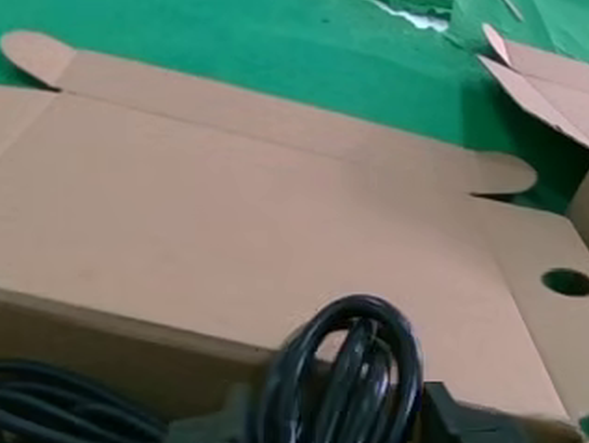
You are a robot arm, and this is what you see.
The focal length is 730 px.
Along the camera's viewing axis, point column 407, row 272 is 311mm out.
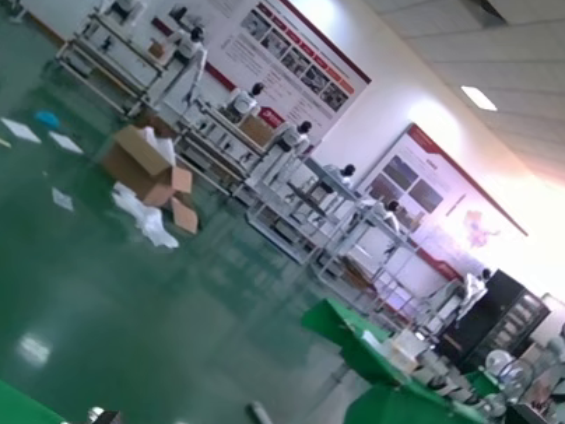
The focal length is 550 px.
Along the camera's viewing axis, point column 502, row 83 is 7311mm out.
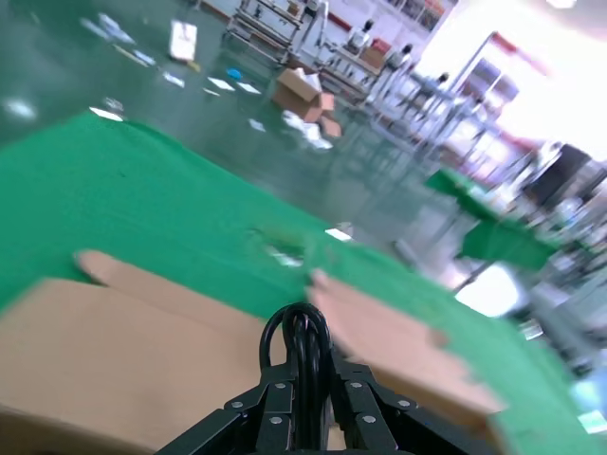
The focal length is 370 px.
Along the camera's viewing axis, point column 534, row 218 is 2541mm out.
